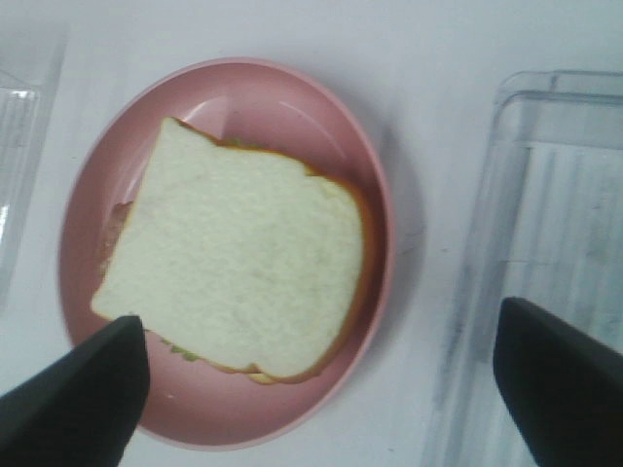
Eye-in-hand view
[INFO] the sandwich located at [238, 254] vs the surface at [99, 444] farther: sandwich located at [238, 254]
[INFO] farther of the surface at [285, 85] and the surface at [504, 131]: surface at [285, 85]
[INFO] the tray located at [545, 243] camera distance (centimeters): 23
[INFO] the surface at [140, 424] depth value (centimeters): 26
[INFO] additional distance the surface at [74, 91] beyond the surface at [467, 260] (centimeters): 11
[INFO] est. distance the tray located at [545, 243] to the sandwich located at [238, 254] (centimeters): 15
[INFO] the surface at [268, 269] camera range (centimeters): 22
